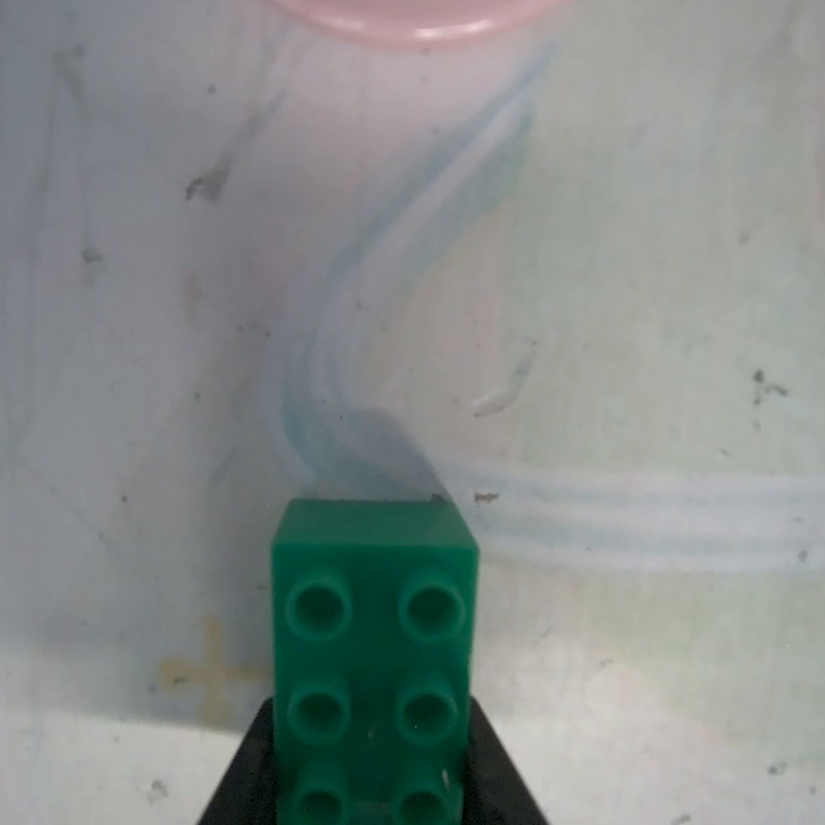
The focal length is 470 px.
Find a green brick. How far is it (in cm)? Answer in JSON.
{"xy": [371, 563], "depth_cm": 7.1}
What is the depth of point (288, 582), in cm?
7.2
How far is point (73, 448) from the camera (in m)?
0.088
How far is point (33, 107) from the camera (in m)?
0.077
